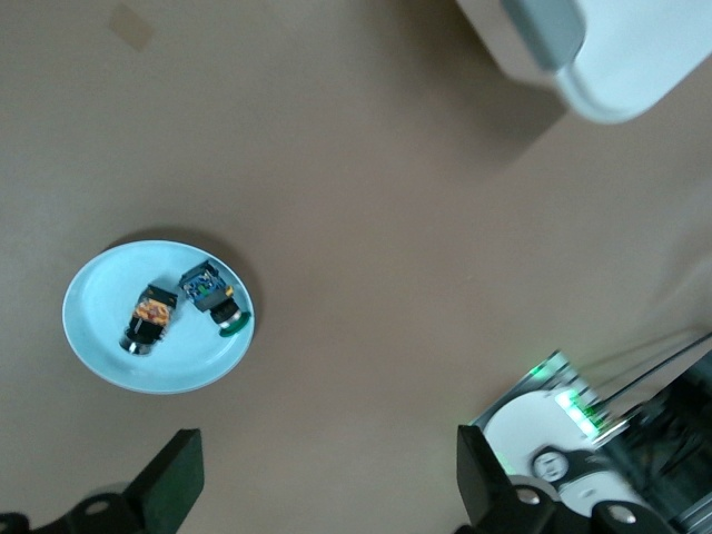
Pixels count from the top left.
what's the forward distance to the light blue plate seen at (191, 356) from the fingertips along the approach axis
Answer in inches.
around 12.8 in

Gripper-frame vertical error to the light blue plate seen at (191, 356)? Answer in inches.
down: 2.5 in

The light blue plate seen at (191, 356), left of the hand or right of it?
left

